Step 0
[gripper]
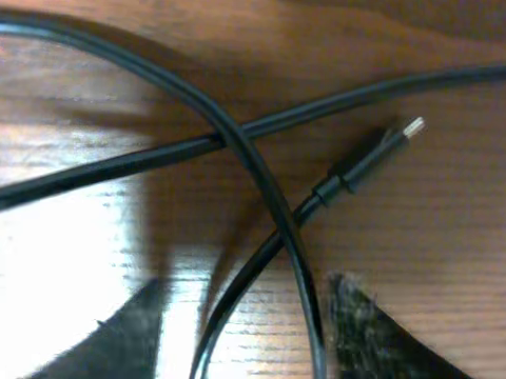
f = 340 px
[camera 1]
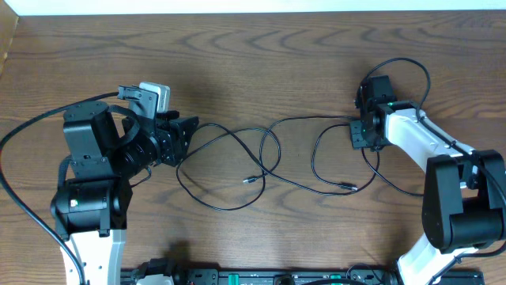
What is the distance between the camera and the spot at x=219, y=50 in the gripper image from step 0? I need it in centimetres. 8.3 cm
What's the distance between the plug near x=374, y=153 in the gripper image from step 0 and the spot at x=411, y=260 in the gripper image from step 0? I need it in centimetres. 3.8 cm
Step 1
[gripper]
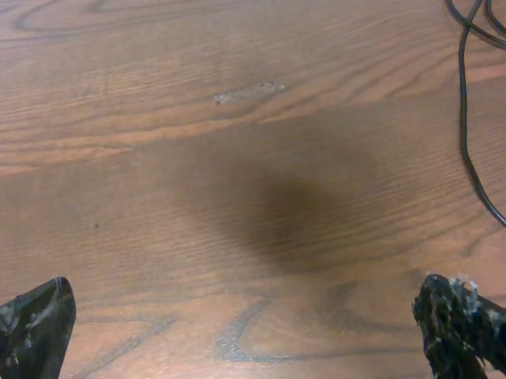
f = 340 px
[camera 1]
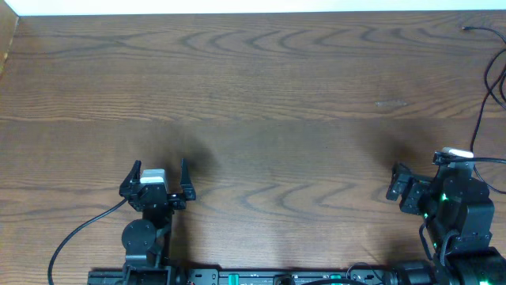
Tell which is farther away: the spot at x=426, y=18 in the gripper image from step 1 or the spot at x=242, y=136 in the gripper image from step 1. the spot at x=426, y=18 in the gripper image from step 1
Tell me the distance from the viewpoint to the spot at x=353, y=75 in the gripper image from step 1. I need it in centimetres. 39.5 cm
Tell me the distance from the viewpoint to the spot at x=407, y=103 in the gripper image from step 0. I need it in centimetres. 9.3 cm
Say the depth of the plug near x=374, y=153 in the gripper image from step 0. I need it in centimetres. 9.3 cm
